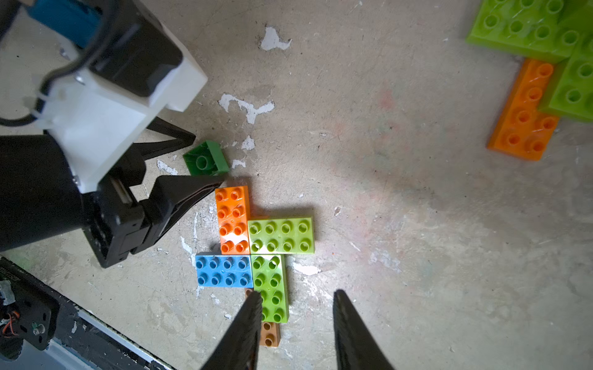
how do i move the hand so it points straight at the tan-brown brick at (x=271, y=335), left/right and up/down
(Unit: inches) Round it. left by 1, down by 5
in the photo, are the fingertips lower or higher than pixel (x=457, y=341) higher
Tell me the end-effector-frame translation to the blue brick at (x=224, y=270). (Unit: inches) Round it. left by 3, down by 3, forward by 4
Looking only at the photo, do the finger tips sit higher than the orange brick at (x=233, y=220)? no
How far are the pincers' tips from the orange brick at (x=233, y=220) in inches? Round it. 5
